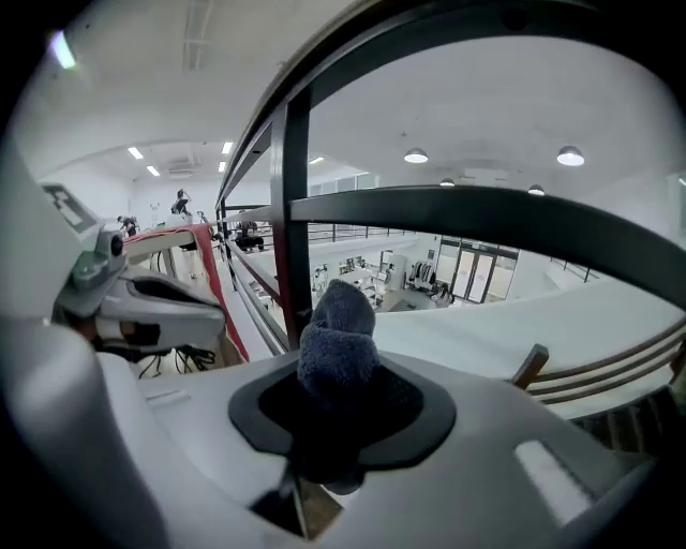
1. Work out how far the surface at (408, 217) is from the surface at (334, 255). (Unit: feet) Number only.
12.3
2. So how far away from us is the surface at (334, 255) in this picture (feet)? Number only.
12.6
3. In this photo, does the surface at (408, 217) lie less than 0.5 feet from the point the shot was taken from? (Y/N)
Y
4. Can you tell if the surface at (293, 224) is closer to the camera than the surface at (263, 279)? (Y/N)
Y
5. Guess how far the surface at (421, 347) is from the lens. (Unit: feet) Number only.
5.6
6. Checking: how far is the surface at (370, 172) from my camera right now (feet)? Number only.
14.2
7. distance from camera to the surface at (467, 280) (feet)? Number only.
20.8
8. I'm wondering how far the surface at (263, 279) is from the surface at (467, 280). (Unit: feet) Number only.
27.1
